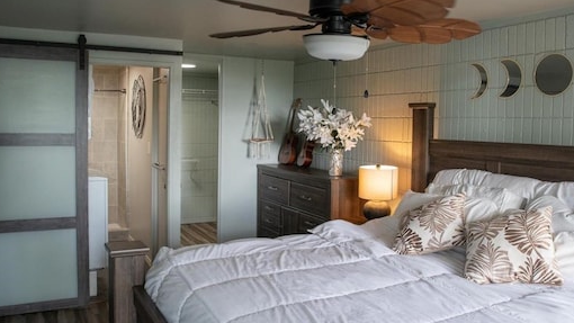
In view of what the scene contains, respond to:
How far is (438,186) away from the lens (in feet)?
11.1

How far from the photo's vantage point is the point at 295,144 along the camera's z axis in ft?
18.7

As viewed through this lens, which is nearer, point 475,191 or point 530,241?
point 530,241

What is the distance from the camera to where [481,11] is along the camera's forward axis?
3165 millimetres

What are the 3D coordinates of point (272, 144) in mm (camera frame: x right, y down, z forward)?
(-167, -201, 5871)

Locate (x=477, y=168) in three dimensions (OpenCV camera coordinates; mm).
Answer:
(1315, 46, 3433)

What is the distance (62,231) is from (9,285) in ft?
1.85

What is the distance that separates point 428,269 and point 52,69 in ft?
10.8

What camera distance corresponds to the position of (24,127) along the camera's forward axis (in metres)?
3.97

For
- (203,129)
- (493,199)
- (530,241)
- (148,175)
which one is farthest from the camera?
(203,129)

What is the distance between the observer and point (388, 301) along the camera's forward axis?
6.85ft

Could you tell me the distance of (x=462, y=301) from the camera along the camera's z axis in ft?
6.94

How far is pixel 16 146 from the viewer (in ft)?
13.0

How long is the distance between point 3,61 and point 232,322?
3.17 meters

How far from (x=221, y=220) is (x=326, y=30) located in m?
3.86

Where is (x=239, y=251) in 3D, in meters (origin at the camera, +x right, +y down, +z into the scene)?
(-0.27, 0.50, 2.78)

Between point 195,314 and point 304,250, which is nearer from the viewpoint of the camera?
point 195,314

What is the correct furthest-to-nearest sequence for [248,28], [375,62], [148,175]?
[148,175]
[375,62]
[248,28]

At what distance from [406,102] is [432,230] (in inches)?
67.5

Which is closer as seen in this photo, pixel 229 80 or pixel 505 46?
pixel 505 46

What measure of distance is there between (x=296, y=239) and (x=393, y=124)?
1769mm

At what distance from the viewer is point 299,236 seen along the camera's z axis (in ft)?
10.1

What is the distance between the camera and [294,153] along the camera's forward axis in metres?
5.65
